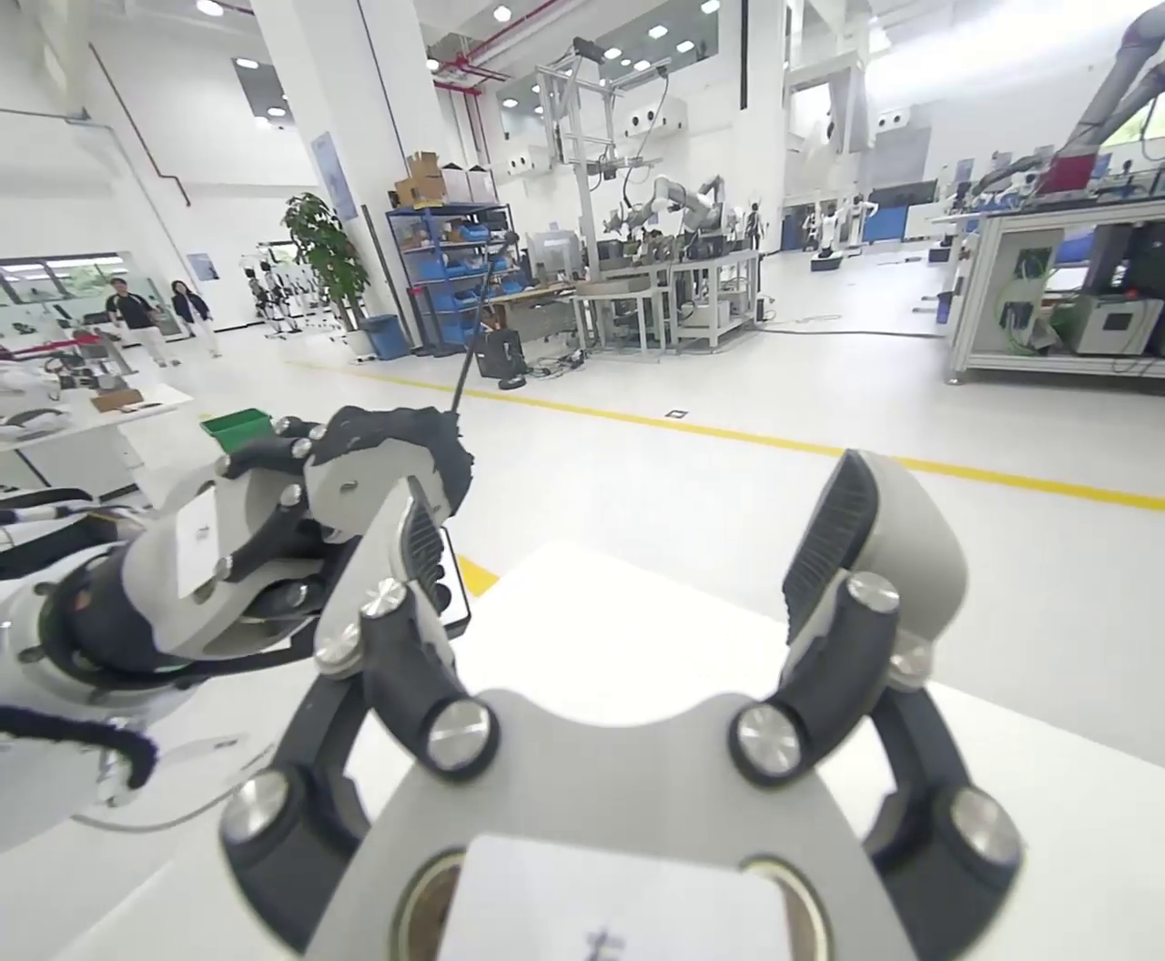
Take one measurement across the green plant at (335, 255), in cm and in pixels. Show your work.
Physical span ~ 50.5 cm
Endpoints: (313, 269), (353, 246)
Span in pixels = sqrt((353 - 313)**2 + (269 - 246)**2) = 46 px
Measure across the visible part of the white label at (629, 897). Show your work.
Physical span ~ 3.5 cm
Endpoints: (454, 897), (782, 897)
Span in pixels = 782 - 454 = 328 px
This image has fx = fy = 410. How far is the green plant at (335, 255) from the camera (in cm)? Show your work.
Depth = focal length * physical span / span in pixels = 410 * 50.5 / 46 = 450.1 cm
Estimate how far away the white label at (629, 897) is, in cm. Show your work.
Depth = focal length * physical span / span in pixels = 410 * 3.5 / 328 = 4.4 cm
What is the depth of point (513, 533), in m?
1.77
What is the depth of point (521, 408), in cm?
314.0
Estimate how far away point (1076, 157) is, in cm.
213.5
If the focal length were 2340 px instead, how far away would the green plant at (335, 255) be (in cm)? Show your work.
Depth = focal length * physical span / span in pixels = 2340 * 50.5 / 46 = 2568.9 cm
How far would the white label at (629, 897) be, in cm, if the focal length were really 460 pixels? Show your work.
Depth = focal length * physical span / span in pixels = 460 * 3.5 / 328 = 4.9 cm
